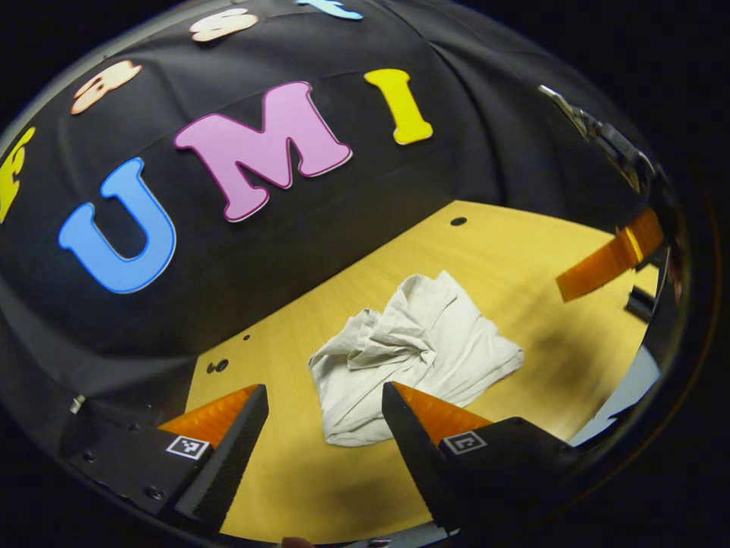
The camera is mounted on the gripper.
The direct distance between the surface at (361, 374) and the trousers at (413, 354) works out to 9 centimetres.
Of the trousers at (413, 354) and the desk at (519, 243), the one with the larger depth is the desk.
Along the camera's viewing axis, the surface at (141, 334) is 49 centimetres out.
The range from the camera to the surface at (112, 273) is 36 centimetres.
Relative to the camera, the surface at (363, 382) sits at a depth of 32 centimetres.
